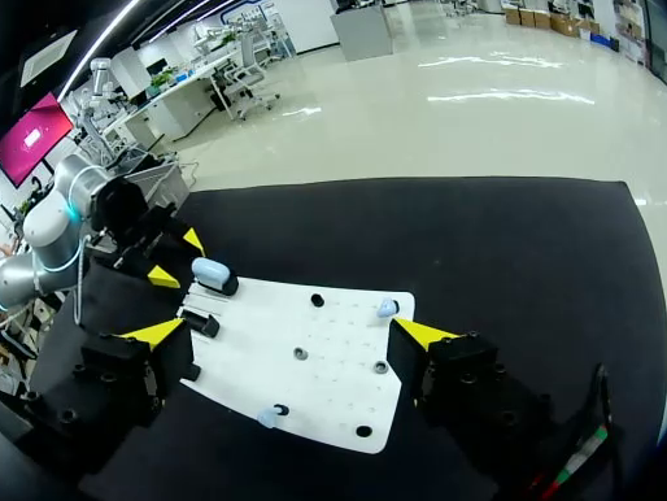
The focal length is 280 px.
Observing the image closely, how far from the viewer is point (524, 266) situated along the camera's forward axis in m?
0.245

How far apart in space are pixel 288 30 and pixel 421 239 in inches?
207.28

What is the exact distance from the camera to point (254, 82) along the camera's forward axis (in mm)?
2527

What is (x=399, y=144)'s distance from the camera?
5.608 feet

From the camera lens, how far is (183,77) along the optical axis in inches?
120.68

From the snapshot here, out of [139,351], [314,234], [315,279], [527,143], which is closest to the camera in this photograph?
[139,351]

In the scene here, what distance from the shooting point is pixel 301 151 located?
79.50 inches

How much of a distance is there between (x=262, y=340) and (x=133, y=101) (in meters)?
4.540

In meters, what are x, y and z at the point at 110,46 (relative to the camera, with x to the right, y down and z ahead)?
(-4.470, -4.198, 3.003)

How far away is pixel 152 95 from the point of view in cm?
293.2

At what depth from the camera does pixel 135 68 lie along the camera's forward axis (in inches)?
143.45

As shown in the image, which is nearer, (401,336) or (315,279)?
(401,336)

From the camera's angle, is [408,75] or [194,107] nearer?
[408,75]

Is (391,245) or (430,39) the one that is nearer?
(391,245)

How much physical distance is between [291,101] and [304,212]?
2.898 metres

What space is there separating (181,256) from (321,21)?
16.535ft

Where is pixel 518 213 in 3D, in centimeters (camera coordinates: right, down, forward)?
(23.3, -4.0, 28.4)

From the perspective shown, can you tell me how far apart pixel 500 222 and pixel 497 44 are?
166.91 inches

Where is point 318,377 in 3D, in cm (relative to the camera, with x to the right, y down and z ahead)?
(-1.1, 12.1, 24.2)

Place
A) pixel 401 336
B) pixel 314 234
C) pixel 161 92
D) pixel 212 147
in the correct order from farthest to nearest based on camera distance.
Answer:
pixel 161 92 > pixel 212 147 > pixel 314 234 > pixel 401 336

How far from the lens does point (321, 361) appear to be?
0.251 metres

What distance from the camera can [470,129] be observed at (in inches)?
63.08

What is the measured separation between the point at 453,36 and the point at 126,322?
16.032 feet
